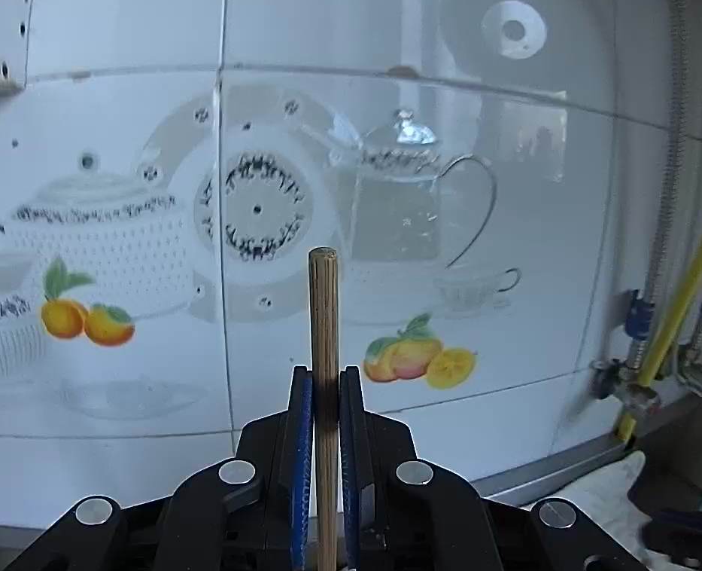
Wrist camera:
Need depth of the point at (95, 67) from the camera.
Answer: 219 mm
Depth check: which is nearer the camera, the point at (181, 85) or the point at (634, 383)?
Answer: the point at (181, 85)
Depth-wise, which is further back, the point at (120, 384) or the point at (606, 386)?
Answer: the point at (606, 386)
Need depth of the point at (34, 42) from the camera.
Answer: 200 mm
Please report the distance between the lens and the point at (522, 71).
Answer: 305 mm
